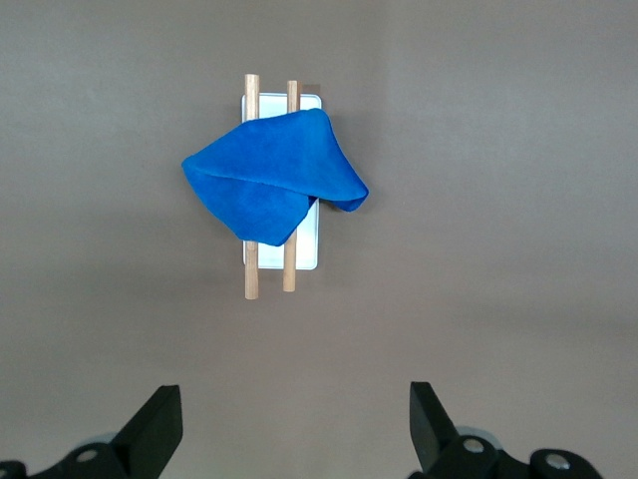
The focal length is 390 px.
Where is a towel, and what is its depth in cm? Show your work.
Location: (260, 177)
Endpoints: (243, 122), (298, 223)
Size in the image = sqrt((298 - 243)^2 + (223 - 122)^2) = 115 px
Physical size ≈ 12.1 cm
Depth = focal length * physical size / size in the image = 390 * 12.1 / 115 = 41.0 cm
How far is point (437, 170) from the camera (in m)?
0.534
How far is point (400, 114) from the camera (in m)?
0.518
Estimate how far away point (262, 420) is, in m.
0.617
